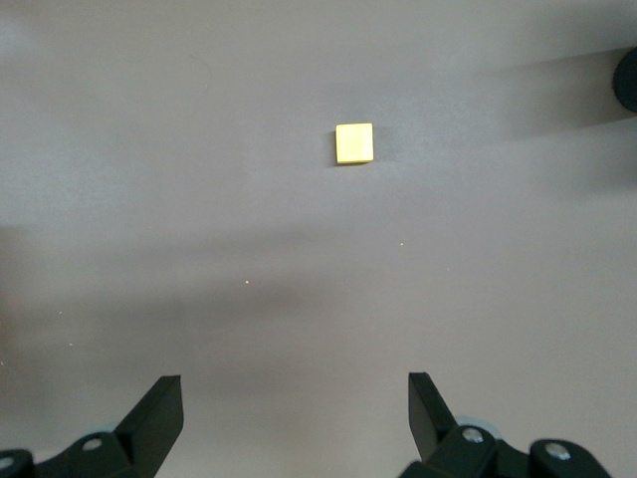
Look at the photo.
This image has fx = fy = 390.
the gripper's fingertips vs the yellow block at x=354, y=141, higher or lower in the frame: lower
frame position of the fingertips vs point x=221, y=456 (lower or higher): higher
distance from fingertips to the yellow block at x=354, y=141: 0.40 m
